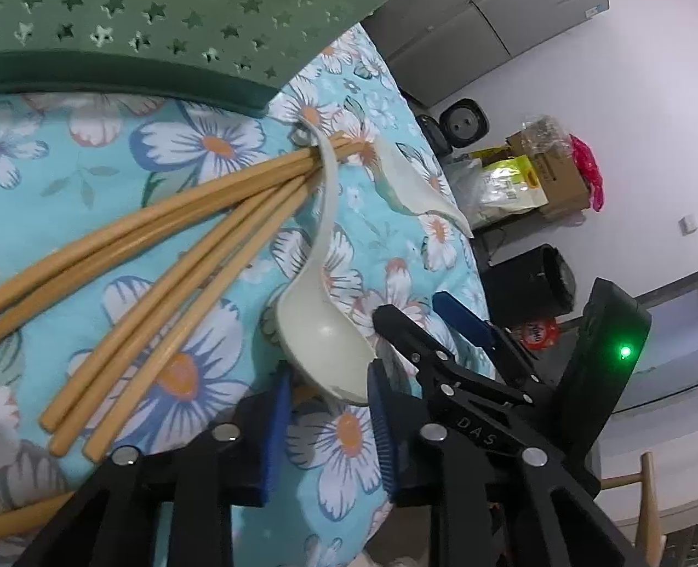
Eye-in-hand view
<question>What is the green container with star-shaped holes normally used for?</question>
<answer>A container with holes like that is normally used for holding or draining things.</answer>
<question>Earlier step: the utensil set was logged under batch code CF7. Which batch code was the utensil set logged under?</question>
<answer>Batch code CF7.</answer>
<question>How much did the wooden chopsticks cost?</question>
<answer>The photo doesn't show what they cost, so I can't tell.</answer>
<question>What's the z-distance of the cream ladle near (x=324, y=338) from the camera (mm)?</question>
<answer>Approximately 142 millimeters</answer>
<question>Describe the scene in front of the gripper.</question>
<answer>A table with a blue flowered covering holds several wooden sticks, pale spoons and part of a green container with star-shaped holes. Black gripper parts reach in from the bottom and right, one with a glowing green light. In the background are a cardboard box, some plastic bags and a pale wall.</answer>
